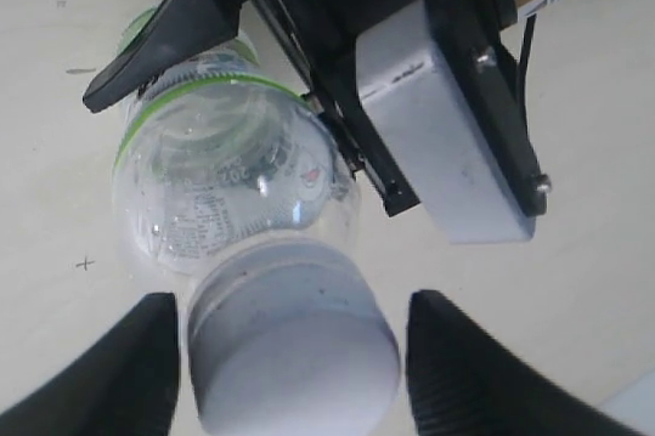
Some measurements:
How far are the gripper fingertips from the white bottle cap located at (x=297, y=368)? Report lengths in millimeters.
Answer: 9 mm
